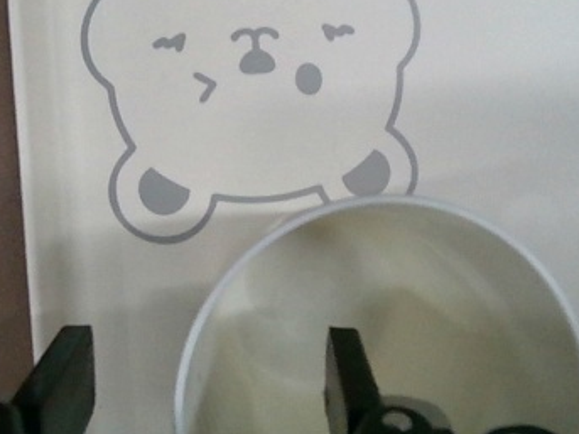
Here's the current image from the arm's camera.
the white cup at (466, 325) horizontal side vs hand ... right
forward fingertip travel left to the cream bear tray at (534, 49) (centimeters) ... 5.1
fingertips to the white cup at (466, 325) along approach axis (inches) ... 0.5
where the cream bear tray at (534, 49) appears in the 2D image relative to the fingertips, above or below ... above
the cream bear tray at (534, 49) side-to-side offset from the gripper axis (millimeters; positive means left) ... -101
